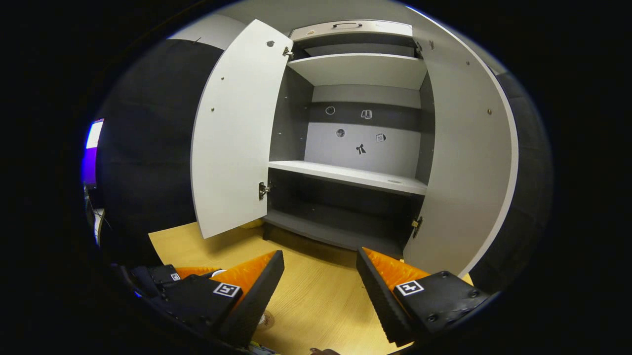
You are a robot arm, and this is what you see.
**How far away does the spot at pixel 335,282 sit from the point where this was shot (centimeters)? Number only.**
40.5

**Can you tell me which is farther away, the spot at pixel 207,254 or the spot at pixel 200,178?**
spot at pixel 207,254

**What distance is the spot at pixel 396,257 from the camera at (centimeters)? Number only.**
38.1

